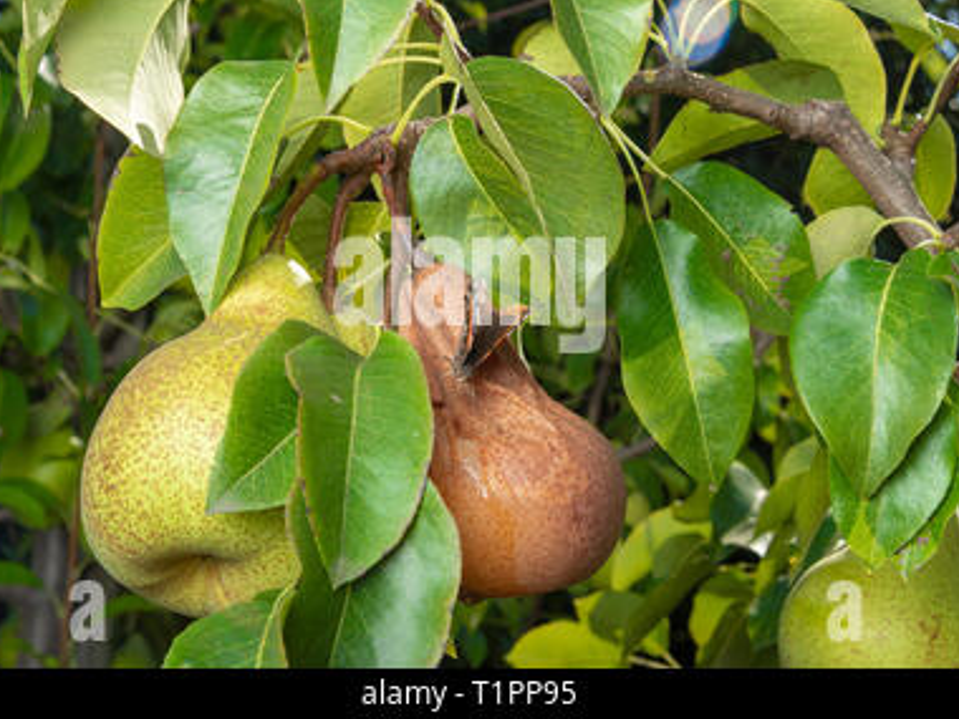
* **camera range to the green pear at (182,455):** 19 inches
* **the pear leaf at (685,351) distance to camera:** 22 inches
* **distance from the pear leaf at (685,351) to the pear stem at (336,233):** 4 inches
* **lens-to-surface at (359,16) distance:** 18 inches
* **the brown rotten pear at (511,457) observed depth:** 19 inches
* **the surface at (526,490) z distance from camera:** 19 inches
